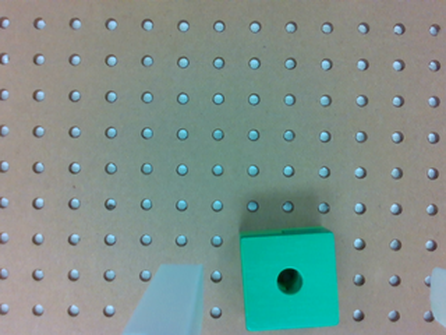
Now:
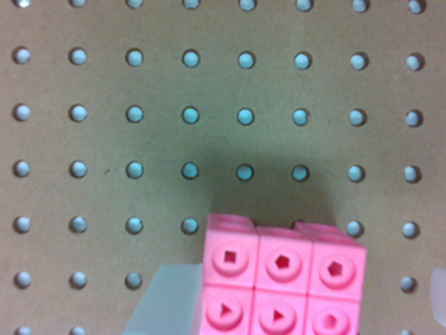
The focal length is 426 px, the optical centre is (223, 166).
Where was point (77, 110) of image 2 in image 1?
out of view
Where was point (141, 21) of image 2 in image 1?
out of view
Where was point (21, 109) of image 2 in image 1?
out of view
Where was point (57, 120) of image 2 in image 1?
out of view
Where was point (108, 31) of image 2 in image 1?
out of view
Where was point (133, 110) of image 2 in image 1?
out of view
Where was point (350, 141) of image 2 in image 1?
out of view
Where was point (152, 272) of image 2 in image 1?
out of view
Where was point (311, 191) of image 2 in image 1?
out of view
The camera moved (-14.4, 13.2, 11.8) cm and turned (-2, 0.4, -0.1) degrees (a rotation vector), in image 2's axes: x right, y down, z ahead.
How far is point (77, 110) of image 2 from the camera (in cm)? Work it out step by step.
Match in image 1: out of view, so can't triangulate
Estimated depth ≈ 18.9 cm
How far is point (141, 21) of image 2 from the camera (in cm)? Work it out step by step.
Match in image 1: out of view, so can't triangulate
Estimated depth ≈ 18.5 cm
